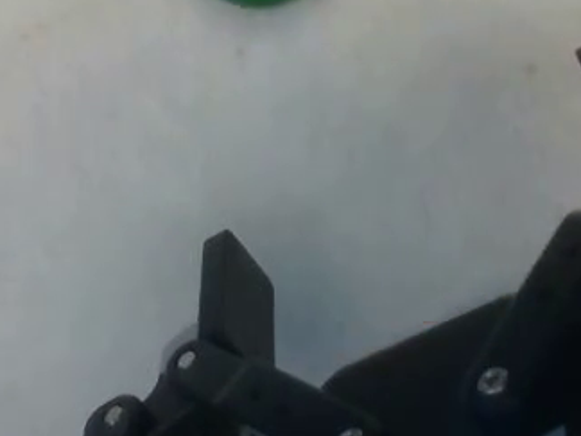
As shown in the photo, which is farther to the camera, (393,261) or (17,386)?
(17,386)

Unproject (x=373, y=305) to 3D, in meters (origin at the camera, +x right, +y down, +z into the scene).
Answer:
(0.028, 0.029, 0.358)

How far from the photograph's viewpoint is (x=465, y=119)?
327mm

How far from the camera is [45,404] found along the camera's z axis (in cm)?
38.5

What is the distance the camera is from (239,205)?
345 millimetres

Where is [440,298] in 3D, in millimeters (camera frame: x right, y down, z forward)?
(49, 26, 354)

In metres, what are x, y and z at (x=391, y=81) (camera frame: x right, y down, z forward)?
(0.030, -0.040, 0.324)

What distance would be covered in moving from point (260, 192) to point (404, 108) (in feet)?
0.170

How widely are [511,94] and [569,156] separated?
0.027m

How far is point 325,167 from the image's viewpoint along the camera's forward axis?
0.338m

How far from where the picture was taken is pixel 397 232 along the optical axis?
345 millimetres

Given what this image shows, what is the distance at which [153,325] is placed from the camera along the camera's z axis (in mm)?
367

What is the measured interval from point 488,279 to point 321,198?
0.060 m

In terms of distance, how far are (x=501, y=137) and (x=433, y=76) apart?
0.028 m

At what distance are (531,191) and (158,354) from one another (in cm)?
13.6

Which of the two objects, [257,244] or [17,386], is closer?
[257,244]

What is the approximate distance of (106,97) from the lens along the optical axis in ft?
1.093

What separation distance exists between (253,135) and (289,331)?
0.070 m

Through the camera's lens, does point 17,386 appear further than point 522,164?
Yes

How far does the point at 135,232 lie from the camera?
0.352 meters

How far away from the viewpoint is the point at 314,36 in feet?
1.051
